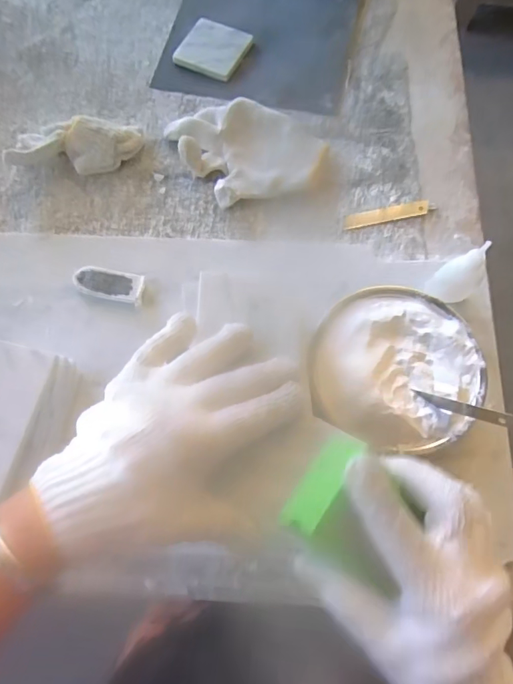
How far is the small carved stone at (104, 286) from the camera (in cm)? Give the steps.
Edges: (72, 277), (143, 291)
Real span ≈ 7.1 cm
Span in pixels = √((143 − 72)² + (291 − 277)²) = 72 px
Focal length ≈ 480 px
Distance = focal length × real span / span in pixels = 480 × 7.1 / 72 = 47.3 cm
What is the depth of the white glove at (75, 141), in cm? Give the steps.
Edges: (3, 156), (144, 135)
Real span ≈ 15.5 cm
Span in pixels = √((144 − 3)² + (156 − 135)²) = 143 px
Distance = focal length × real span / span in pixels = 480 × 15.5 / 143 = 52.0 cm
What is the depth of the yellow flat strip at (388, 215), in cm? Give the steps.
Edges: (343, 224), (433, 206)
Real span ≈ 9.8 cm
Span in pixels = √((433 − 343)² + (224 − 206)²) = 92 px
Distance = focal length × real span / span in pixels = 480 × 9.8 / 92 = 51.1 cm
